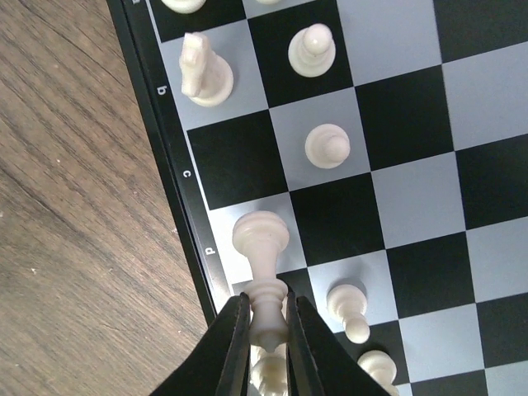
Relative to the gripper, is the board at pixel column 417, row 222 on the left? No.
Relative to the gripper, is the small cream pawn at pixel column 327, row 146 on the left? No.
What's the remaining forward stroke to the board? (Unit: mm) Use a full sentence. Ignoring sideways offset, the board is ahead of the fingertips along the gripper's pointing direction by 37 mm.
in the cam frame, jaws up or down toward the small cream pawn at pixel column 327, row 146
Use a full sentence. In the wrist camera frame, the gripper points at the small cream pawn at pixel column 327, row 146 by going up.
